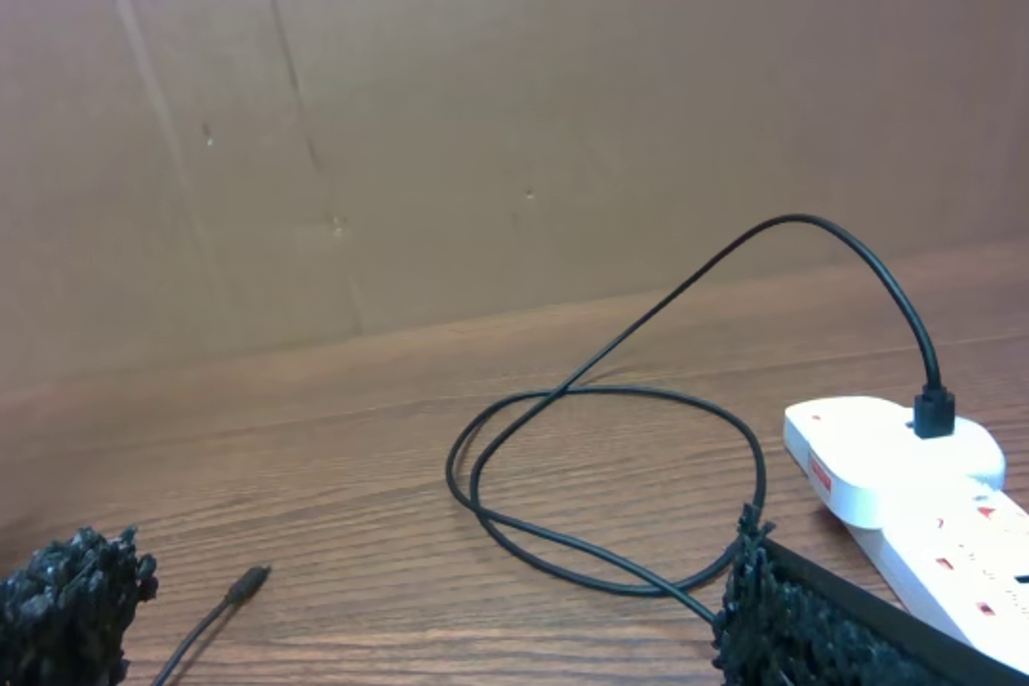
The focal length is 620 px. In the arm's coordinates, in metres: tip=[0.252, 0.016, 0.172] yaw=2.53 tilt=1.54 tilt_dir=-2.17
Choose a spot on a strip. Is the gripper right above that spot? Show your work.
Strip: at (970, 568)
Spot straight below the gripper: below the picture
Error right in the picture: about 0.187 m
Error up in the picture: about 0.113 m
Picture right, in the arm's axes = (cos(yaw), sin(yaw)) = (cos(2.53), sin(2.53)) = (-0.819, 0.574)
Picture up, in the arm's axes = (-sin(yaw), cos(yaw)) = (-0.574, -0.819)
Move = error right * picture right + error up * picture up = 0.187 * (-0.819, 0.574) + 0.113 * (-0.574, -0.819) = (-0.218, 0.015) m
Goal = tip + move = (0.252, 0.016) + (-0.218, 0.015) = (0.034, 0.031) m
Length of the move = sqrt((-0.218)^2 + 0.015^2) = 0.219 m
Lined up (within 0.02 m)? 0.219 >= 0.02, so no
